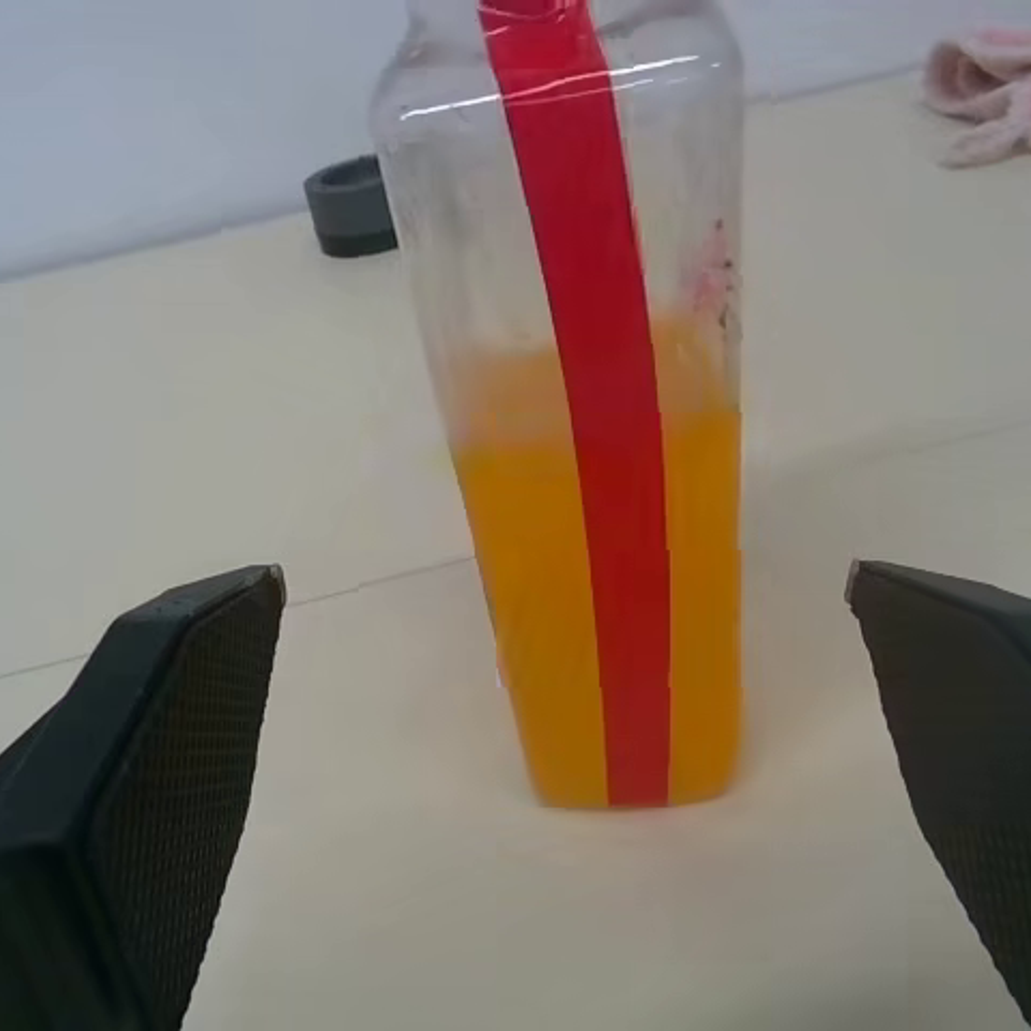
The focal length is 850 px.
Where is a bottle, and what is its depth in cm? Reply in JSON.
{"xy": [561, 138], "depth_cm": 9.6}
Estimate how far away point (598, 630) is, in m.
0.134
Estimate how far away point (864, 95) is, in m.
0.493
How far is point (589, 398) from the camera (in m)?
0.113
